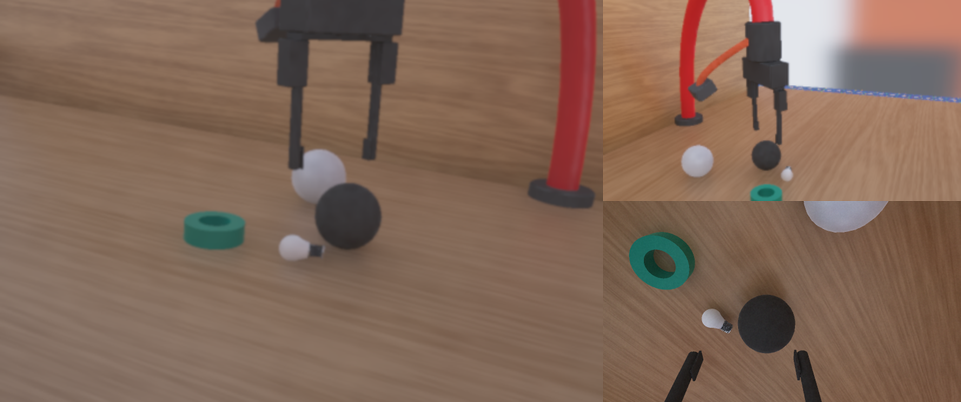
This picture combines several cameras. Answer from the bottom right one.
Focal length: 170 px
Q1. So how far away from us is the roll of tape in this picture? Give it in millimetres. Roughly is fine.
A1. 189

Q2. in gripper frame, up/down to the roll of tape? Give it in millimetres. Roughly is fine.
A2. up: 58

Q3. How far ahead of the fingertips is the bulb, measured along the gripper's pointing direction? Give it in millimetres. Roughly is fine.
A3. 63

